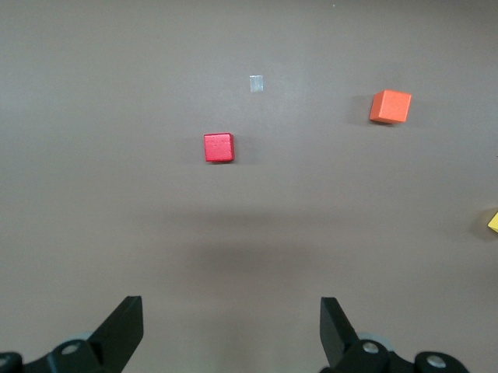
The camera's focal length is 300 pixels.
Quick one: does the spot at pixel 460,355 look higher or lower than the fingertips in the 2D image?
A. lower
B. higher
A.
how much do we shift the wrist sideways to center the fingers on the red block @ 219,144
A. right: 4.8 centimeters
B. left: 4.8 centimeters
B.
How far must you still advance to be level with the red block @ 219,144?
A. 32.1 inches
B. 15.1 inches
B.
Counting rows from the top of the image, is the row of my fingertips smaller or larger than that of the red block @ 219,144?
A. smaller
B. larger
B.
